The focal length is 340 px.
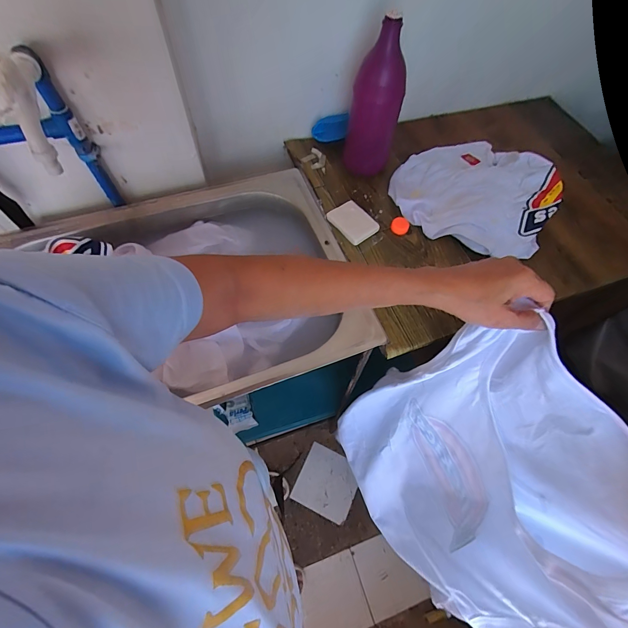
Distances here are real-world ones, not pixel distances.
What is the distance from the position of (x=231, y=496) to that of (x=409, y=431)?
0.47 metres

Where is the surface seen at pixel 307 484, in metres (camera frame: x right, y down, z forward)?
(-0.022, 0.581, 1.153)

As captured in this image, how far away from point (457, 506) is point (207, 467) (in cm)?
48.4

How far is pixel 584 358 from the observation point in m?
0.97

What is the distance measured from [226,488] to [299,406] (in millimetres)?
761

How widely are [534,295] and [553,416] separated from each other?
0.474 ft

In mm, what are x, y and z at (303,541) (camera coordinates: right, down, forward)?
(-33, 727, 1087)

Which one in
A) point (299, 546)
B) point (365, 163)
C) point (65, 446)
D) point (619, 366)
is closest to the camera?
point (65, 446)

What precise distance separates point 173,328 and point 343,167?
539 millimetres

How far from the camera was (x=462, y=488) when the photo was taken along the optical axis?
52.7 cm

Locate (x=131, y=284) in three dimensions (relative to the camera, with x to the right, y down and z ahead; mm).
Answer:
(-123, -20, 229)

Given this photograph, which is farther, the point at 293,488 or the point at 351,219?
the point at 293,488

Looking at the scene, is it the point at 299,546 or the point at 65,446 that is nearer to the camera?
the point at 65,446

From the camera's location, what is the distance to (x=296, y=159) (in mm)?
669

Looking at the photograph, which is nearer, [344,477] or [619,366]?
[619,366]

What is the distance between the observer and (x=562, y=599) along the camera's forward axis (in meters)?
0.30

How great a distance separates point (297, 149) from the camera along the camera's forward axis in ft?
2.28

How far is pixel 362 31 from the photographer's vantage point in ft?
1.82

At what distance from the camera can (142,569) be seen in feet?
0.47

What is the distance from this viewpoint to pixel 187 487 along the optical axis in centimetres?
19.2

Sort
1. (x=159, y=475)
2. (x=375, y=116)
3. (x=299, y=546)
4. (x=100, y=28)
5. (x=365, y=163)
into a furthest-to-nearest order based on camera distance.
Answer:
(x=299, y=546), (x=365, y=163), (x=375, y=116), (x=100, y=28), (x=159, y=475)

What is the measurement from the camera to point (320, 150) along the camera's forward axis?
27.22 inches

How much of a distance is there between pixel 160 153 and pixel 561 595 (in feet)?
2.50
